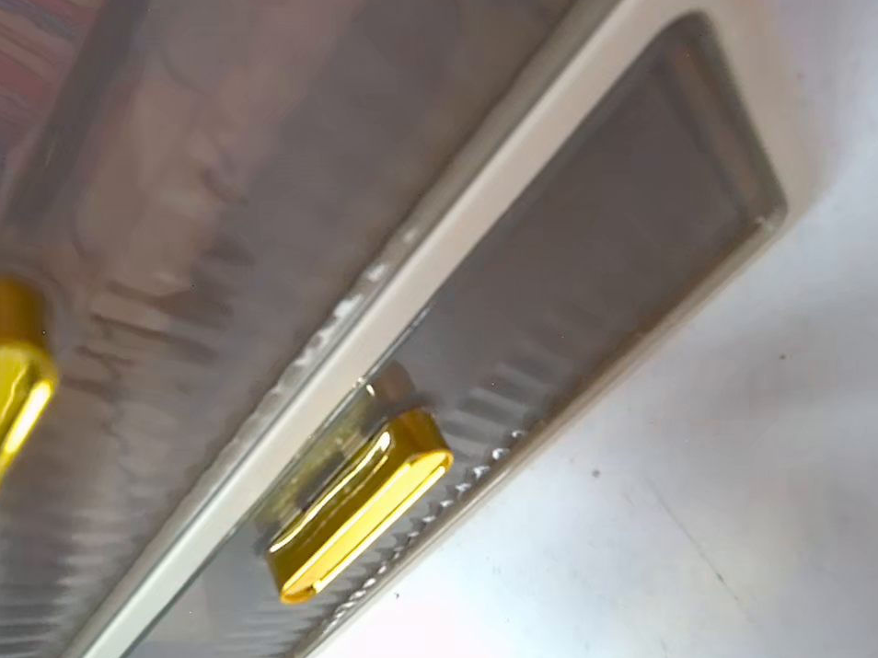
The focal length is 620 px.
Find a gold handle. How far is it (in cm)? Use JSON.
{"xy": [398, 464], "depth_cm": 12.2}
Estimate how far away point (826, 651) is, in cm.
11.8
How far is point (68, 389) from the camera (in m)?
0.085
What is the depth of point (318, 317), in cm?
9.3
